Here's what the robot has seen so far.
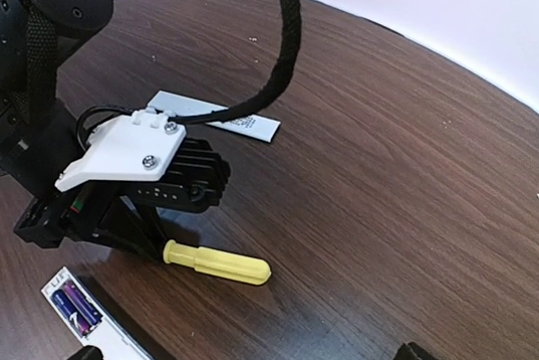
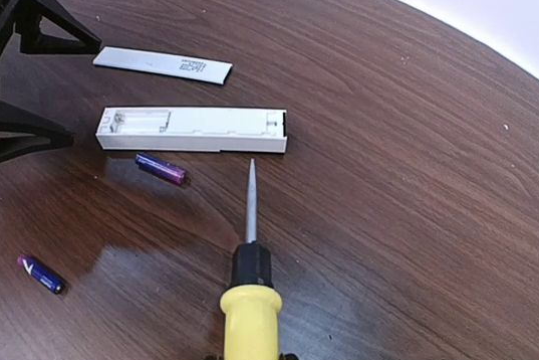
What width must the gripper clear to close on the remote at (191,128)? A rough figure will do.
35 mm

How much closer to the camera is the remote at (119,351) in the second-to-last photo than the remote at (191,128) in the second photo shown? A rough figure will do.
49 mm

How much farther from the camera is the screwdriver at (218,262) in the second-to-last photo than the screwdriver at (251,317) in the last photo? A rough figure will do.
156 mm

